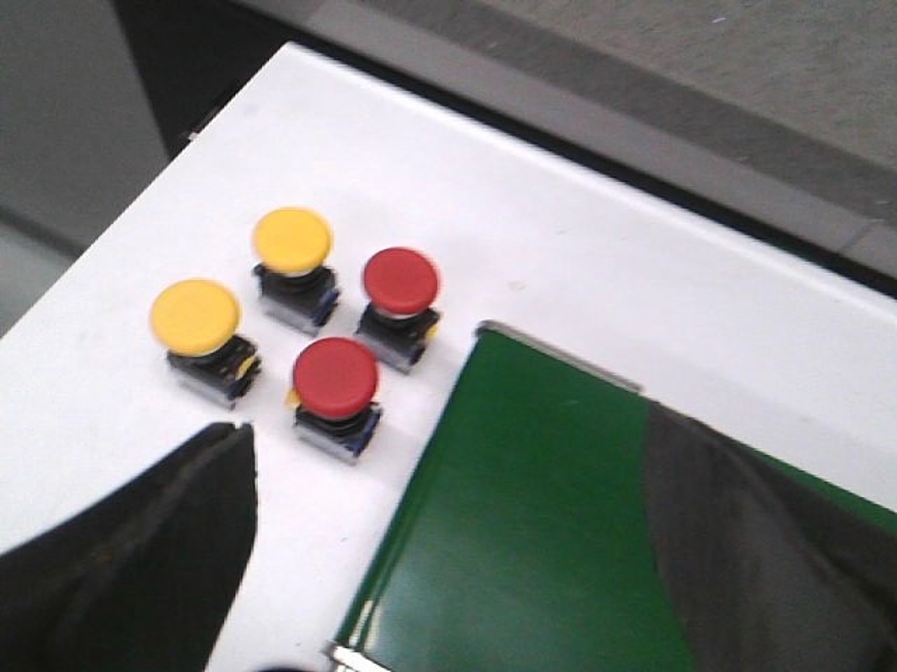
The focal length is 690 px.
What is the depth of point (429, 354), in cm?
38.9
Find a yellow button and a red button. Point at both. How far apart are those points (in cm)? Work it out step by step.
Yellow button: at (194, 315), depth ≈ 30.4 cm
Red button: at (334, 371), depth ≈ 29.8 cm
Offset in the image plane ≈ 6.7 cm
Depth offset = 30.4 - 29.8 = 0.6 cm
Distance = √(offset in the image plane² + depth offset²) = √(6.7² + 0.6²) = 6.7 cm
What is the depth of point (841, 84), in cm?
39.3
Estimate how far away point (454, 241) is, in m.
0.433
